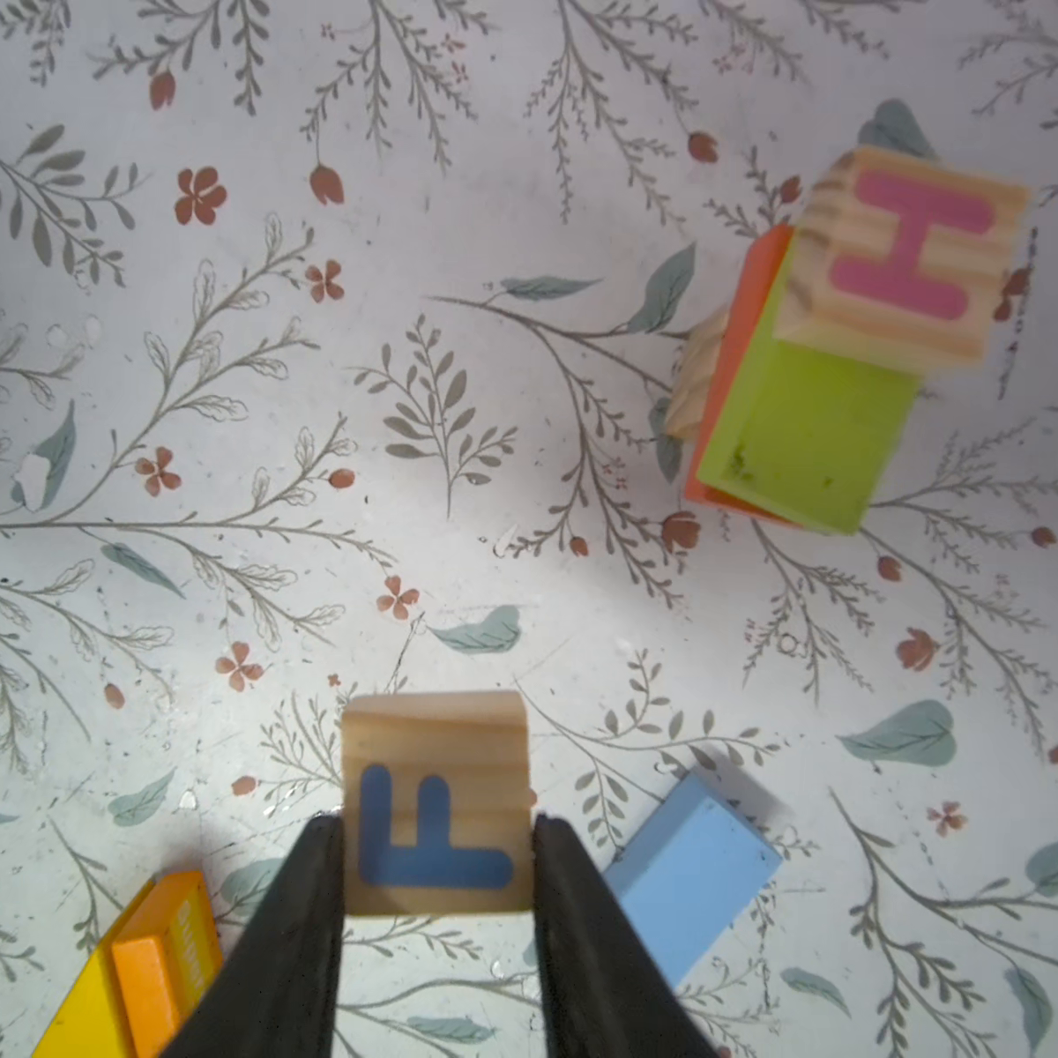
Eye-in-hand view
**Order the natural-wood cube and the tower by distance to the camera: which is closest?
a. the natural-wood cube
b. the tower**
a.

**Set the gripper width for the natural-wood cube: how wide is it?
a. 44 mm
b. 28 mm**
b.

